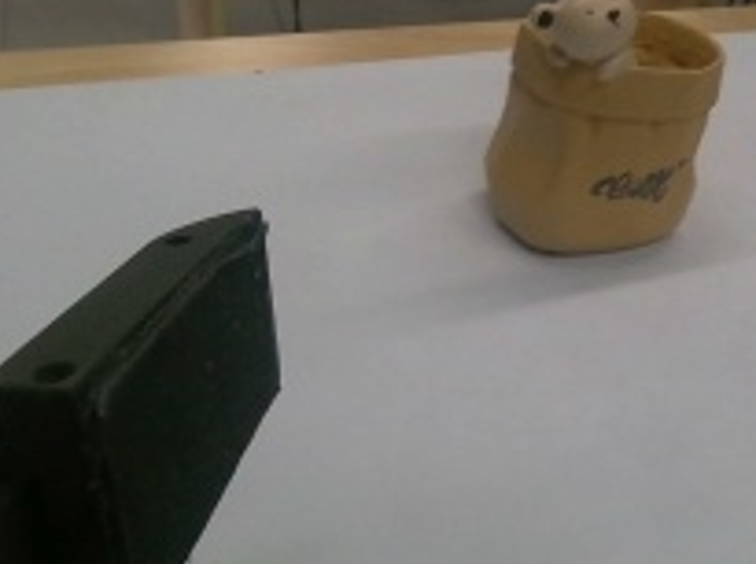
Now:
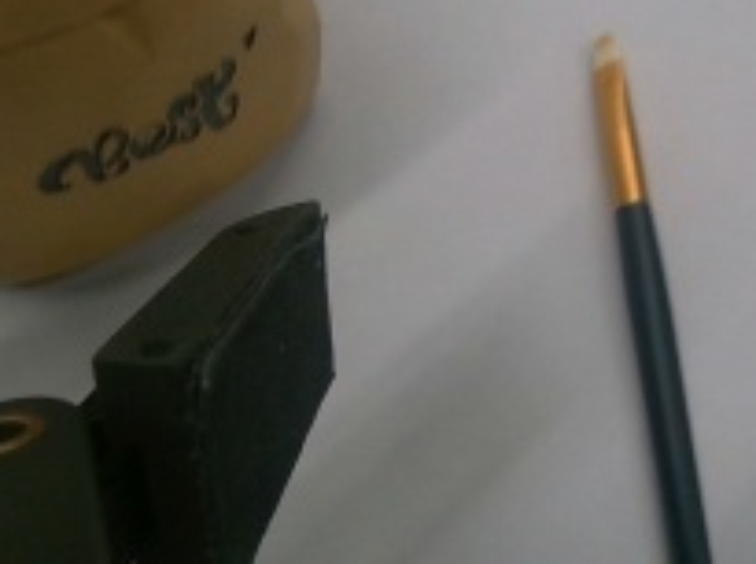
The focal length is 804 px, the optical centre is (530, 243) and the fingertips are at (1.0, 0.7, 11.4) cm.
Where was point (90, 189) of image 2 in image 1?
[604, 201]
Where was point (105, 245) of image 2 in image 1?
[587, 239]
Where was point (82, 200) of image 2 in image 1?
[598, 206]
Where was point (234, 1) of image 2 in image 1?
[683, 145]
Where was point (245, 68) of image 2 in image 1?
[674, 177]
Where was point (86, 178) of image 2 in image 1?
[607, 194]
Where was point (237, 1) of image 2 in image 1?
[684, 146]
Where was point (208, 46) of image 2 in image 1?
[669, 157]
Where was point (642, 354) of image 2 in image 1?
out of view
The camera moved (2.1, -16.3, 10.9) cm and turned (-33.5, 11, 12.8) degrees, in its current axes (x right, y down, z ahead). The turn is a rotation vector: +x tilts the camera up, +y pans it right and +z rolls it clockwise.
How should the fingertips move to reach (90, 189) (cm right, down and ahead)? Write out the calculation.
Same point in image 1: (604, 201)
Lens distortion: small
Without the rotation = (604, 201) rotated by (33.5, -11, -12.8) degrees = (367, -351)
Parallax in y = -351 - 189 = -540 px
Pixels from centre = -351 - 243 = -594 px
Depth = (focal length · move down - pixels from centre · move ahead) / parallax = (804 · (-16.3) - (-594) · 10.9) / (-540) = (-13105.2 - (-6474.6)) / (-540) = -6630.6 / (-540) = 12.3 cm
Right of the camera = (x - centre x) · depth / focal length = (90 - 530) · 12.3 / 804 = -6.7 cm
Down from the camera = (y - centre y) · depth / focal length = (189 - 243) · 12.3 / 804 = -0.8 cm
Offset = (right, down, depth) - fingertips = (-6.7, -0.8, 12.3) - (1.0, 0.7, 11.4) = (-7.7, -1.5, 0.9) cm
Is that point where the fingertips would close? no
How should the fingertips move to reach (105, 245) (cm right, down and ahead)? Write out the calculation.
Same point in image 1: (587, 239)
Lens distortion: small
Without the rotation = (587, 239) rotated by (33.5, -11, -12.8) degrees = (360, -290)
Parallax in y = -290 - 245 = -535 px
Pixels from centre = -290 - 243 = -533 px
Depth = (focal length · move down - pixels from centre · move ahead) / parallax = (804 · (-16.3) - (-533) · 10.9) / (-535) = (-13105.2 - (-5809.7)) / (-535) = -7295.5 / (-535) = 13.6 cm
Right of the camera = (x - centre x) · depth / focal length = (105 - 530) · 13.6 / 804 = -7.2 cm
Down from the camera = (y - centre y) · depth / focal length = (245 - 243) · 13.6 / 804 = 0.0 cm
Offset = (right, down, depth) - fingertips = (-7.2, 0.0, 13.6) - (1.0, 0.7, 11.4) = (-8.2, -0.7, 2.2) cm
Is that point where the fingertips would close? no
